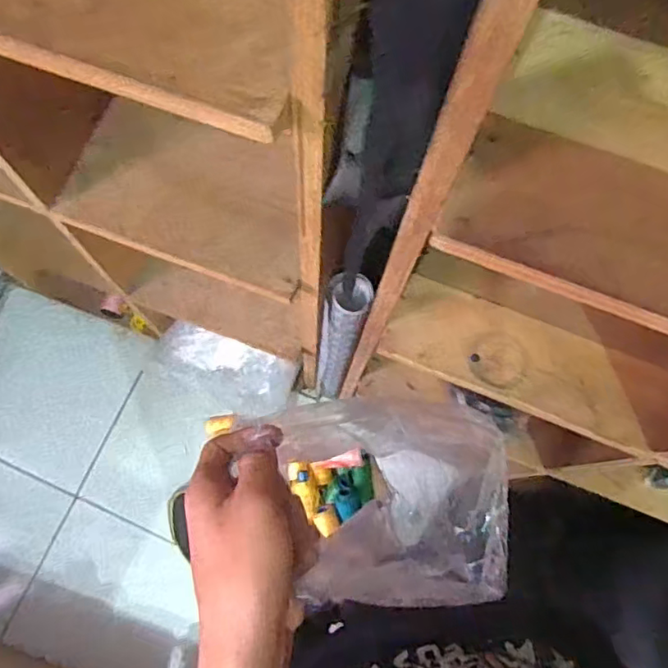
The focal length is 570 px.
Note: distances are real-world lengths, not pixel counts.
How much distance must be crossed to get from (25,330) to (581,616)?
1.230 m

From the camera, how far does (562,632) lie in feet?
2.807

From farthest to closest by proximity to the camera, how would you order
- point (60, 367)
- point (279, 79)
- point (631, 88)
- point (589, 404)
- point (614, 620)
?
point (60, 367) > point (614, 620) > point (589, 404) > point (631, 88) > point (279, 79)

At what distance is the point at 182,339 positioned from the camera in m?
1.067

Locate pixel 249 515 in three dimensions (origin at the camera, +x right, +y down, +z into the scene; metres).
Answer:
(-0.044, 0.091, 0.289)

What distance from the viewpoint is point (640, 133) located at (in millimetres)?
412

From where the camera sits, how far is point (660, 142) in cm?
41.0

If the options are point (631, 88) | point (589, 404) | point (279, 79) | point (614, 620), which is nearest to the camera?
point (279, 79)

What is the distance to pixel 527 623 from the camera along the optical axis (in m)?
0.853

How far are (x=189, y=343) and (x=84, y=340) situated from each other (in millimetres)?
426

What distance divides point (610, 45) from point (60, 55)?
0.389 m

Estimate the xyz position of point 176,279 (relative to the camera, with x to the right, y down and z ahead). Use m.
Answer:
(-0.269, -0.093, 0.955)

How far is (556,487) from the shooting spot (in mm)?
933

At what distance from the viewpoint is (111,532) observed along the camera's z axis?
1241mm

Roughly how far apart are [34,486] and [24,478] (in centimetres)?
2.8

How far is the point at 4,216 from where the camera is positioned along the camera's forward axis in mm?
1079

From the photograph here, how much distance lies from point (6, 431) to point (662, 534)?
4.309ft

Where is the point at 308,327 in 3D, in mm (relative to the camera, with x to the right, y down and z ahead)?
(-45, -11, 944)

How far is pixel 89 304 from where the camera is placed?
1253mm

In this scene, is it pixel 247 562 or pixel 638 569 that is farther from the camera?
pixel 638 569

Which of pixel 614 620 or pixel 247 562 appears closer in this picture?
pixel 247 562

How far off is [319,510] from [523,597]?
458mm

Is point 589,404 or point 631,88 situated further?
point 589,404
